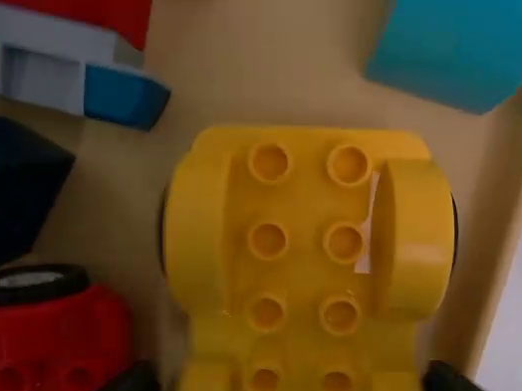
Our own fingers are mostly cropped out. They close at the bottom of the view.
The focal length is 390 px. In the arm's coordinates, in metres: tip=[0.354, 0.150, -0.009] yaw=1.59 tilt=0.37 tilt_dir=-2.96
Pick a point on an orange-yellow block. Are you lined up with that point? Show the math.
Orange-yellow block: pixel (309, 236)
Going straight down, the gripper lands at: (287, 383)
Offset right in the picture ≈ 0.005 m
Offset up in the picture ≈ 0.037 m
Picture right, in the arm's axes = (cos(yaw), sin(yaw)) = (cos(1.59), sin(1.59)) = (-0.019, 1.000)
Picture up, in the arm's axes = (-sin(yaw), cos(yaw)) = (-1.000, -0.019)
Move = offset right × picture right + offset up × picture up = 0.005 × (-0.019, 1.000) + 0.037 × (-1.000, -0.019) = (-0.037, 0.004) m
New position = tip + move = (0.354, 0.150) + (-0.037, 0.004) = (0.317, 0.154) m
Distance to move = √((-0.037)² + 0.004²) = 0.037 m
Lined up (within 0.02 m)? 0.037 ≥ 0.02, so no
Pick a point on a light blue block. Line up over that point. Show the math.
Light blue block: pixel (459, 54)
Going straight down, the gripper lands at: (287, 383)
Offset right in the picture ≈ 0.036 m
Offset up in the picture ≈ 0.075 m
Picture right, in the arm's axes = (cos(yaw), sin(yaw)) = (cos(1.59), sin(1.59)) = (-0.019, 1.000)
Picture up, in the arm's axes = (-sin(yaw), cos(yaw)) = (-1.000, -0.019)
Move = offset right × picture right + offset up × picture up = 0.036 × (-0.019, 1.000) + 0.075 × (-1.000, -0.019) = (-0.076, 0.035) m
New position = tip + move = (0.354, 0.150) + (-0.076, 0.035) = (0.278, 0.185) m
Distance to move = √((-0.076)² + 0.035²) = 0.084 m
Lined up before moving (within 0.02 m)? 0.084 ≥ 0.02, so no
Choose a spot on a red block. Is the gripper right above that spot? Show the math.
Red block: pixel (125, 17)
Going straight down, the gripper lands at: (287, 383)
Offset right in the picture ≈ -0.037 m
Offset up in the picture ≈ 0.087 m
Picture right, in the arm's axes = (cos(yaw), sin(yaw)) = (cos(1.59), sin(1.59)) = (-0.019, 1.000)
Picture up, in the arm's axes = (-sin(yaw), cos(yaw)) = (-1.000, -0.019)
Move = offset right × picture right + offset up × picture up = -0.037 × (-0.019, 1.000) + 0.087 × (-1.000, -0.019) = (-0.086, -0.039) m
New position = tip + move = (0.354, 0.150) + (-0.086, -0.039) = (0.268, 0.111) m
Distance to move = √((-0.086)² + (-0.039)²) = 0.094 m
Lined up (within 0.02 m)? 0.094 ≥ 0.02, so no
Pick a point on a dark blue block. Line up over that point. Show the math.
Dark blue block: pixel (12, 169)
Going straight down, the gripper lands at: (287, 383)
Offset right in the picture ≈ -0.055 m
Offset up in the picture ≈ 0.051 m
Picture right, in the arm's axes = (cos(yaw), sin(yaw)) = (cos(1.59), sin(1.59)) = (-0.019, 1.000)
Picture up, in the arm's axes = (-sin(yaw), cos(yaw)) = (-1.000, -0.019)
Move = offset right × picture right + offset up × picture up = -0.055 × (-0.019, 1.000) + 0.051 × (-1.000, -0.019) = (-0.050, -0.056) m
New position = tip + move = (0.354, 0.150) + (-0.050, -0.056) = (0.304, 0.094) m
Distance to move = √((-0.050)² + (-0.056)²) = 0.075 m
Lined up before moving (within 0.02 m)? 0.075 ≥ 0.02, so no
